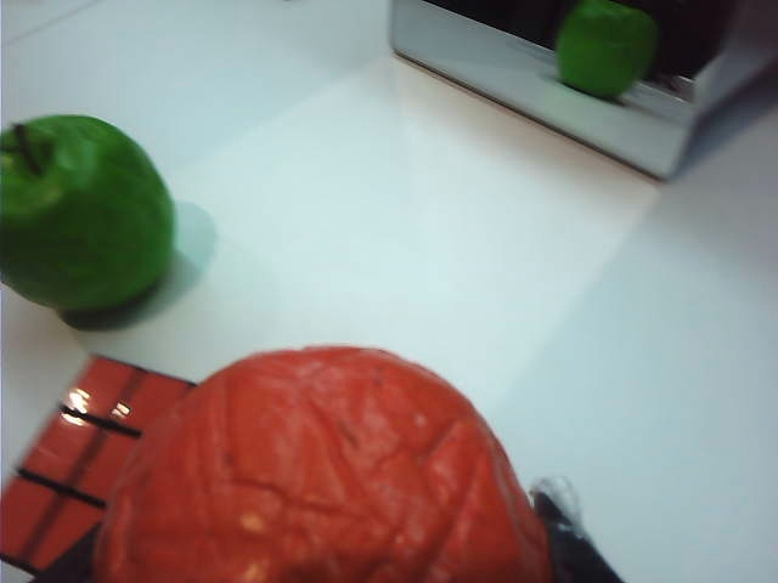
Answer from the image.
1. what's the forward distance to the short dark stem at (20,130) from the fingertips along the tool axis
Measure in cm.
Still 15.0 centimeters.
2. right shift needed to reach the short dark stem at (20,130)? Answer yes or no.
no
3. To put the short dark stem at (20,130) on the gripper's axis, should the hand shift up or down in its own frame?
You'd move up.
